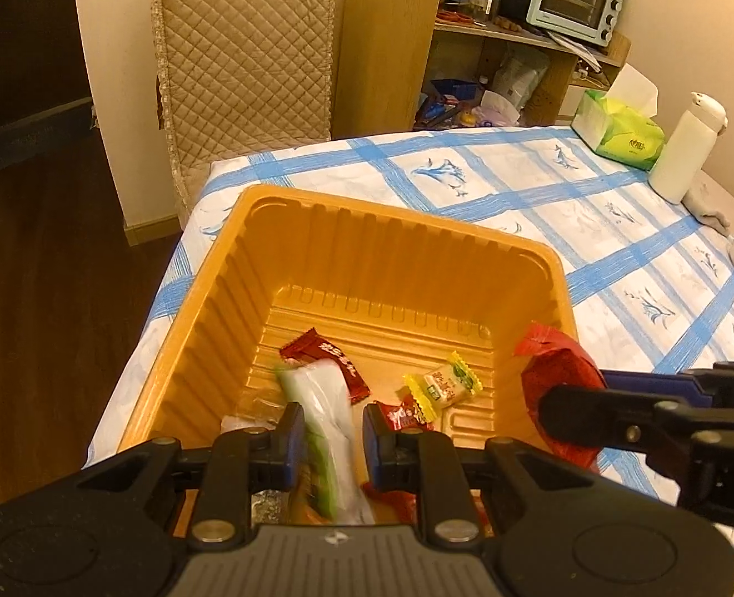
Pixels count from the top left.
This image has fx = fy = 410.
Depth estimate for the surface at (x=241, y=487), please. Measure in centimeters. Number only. 7.1
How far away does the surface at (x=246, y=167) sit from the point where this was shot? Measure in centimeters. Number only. 37.9
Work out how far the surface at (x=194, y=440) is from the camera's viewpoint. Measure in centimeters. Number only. 18.1
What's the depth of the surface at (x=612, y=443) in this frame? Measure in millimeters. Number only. 112
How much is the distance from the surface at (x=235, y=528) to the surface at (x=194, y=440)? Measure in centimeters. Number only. 14.1
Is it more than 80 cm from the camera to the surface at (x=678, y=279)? no
